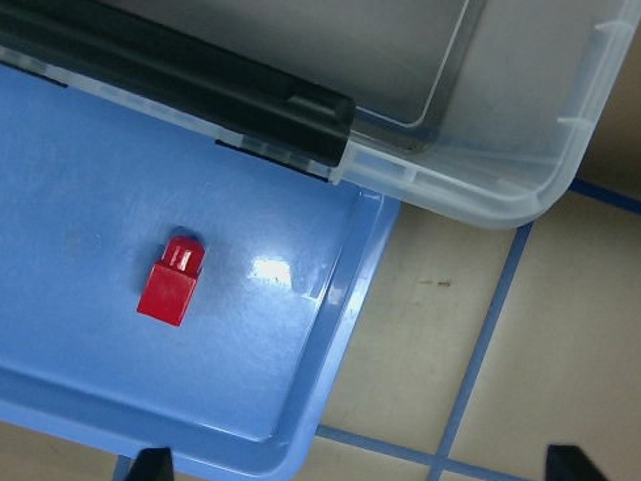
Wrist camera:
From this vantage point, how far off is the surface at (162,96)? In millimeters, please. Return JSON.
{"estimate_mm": 252}
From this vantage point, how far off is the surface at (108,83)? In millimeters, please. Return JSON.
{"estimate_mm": 252}
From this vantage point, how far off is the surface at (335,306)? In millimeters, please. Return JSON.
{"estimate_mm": 441}
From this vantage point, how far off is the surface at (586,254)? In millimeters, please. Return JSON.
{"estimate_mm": 466}
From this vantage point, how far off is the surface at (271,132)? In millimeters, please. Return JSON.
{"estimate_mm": 257}
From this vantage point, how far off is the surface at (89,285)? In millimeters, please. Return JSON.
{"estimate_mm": 436}
